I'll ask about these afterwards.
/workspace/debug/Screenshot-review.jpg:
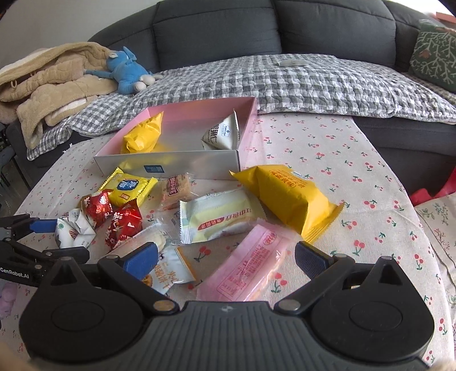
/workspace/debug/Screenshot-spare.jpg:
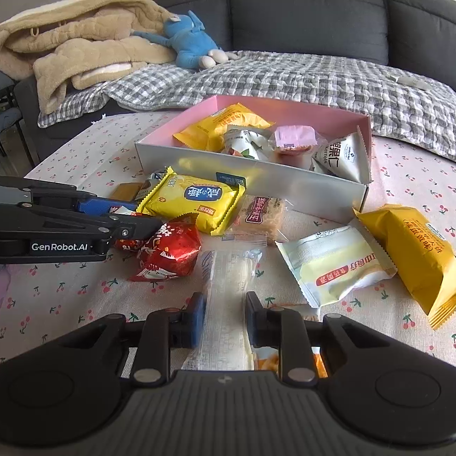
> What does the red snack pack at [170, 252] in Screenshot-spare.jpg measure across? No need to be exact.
Around 0.05 m, I'd say.
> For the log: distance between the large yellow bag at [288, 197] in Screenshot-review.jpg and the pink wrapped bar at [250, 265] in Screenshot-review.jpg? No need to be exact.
Approximately 0.07 m.
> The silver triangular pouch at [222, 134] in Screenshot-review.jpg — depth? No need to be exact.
0.27 m or so.
